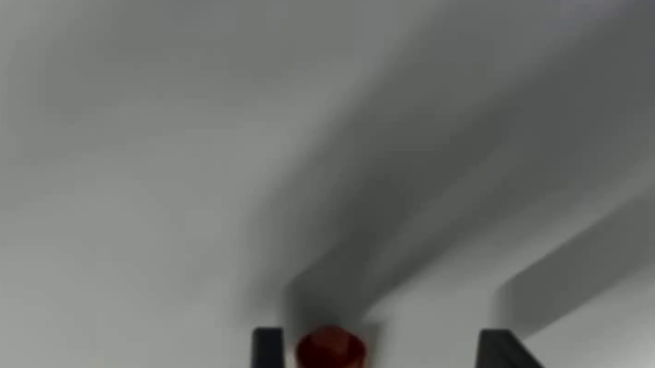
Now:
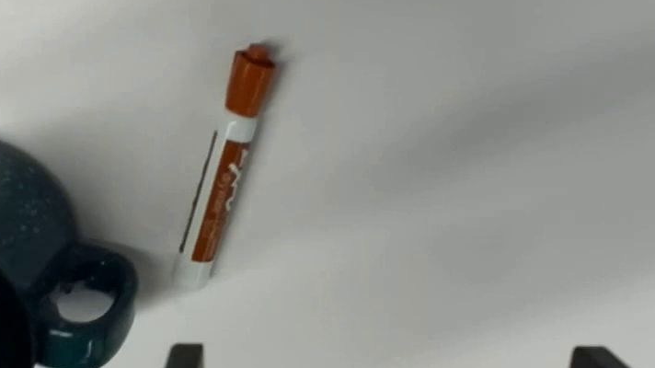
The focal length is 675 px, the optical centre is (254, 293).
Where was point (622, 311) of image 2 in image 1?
out of view
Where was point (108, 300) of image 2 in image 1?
out of view
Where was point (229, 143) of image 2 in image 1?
out of view
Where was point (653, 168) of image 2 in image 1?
out of view
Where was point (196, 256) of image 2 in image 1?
out of view
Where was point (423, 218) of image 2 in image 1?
out of view
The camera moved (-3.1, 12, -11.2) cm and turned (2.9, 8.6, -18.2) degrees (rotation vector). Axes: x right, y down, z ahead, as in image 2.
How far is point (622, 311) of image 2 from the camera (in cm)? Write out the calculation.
In image 1: out of view, so can't triangulate
Depth ≈ 36.5 cm
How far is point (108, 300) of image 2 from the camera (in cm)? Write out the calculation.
In image 1: out of view, so can't triangulate
Depth ≈ 35.7 cm
